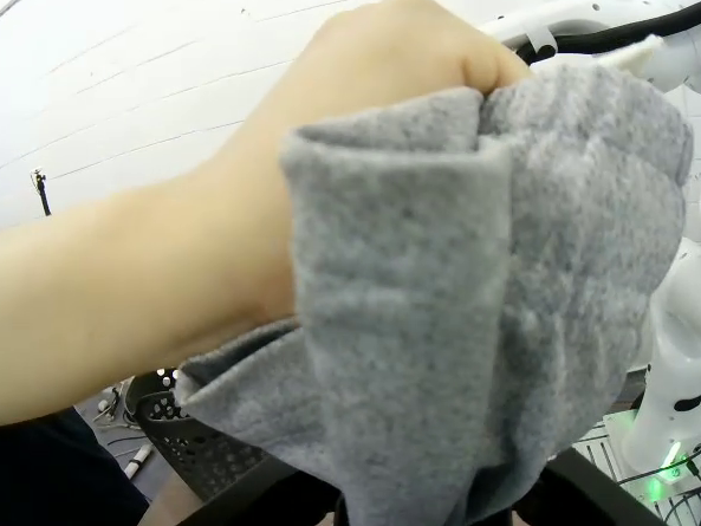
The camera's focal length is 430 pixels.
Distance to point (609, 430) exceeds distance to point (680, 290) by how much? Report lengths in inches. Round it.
9 in
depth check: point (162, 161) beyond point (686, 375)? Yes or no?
Yes
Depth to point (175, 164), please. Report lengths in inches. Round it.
72 in
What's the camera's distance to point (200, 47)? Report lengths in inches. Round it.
65 in
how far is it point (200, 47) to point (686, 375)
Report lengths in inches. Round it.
79 in
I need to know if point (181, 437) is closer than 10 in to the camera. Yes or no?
No
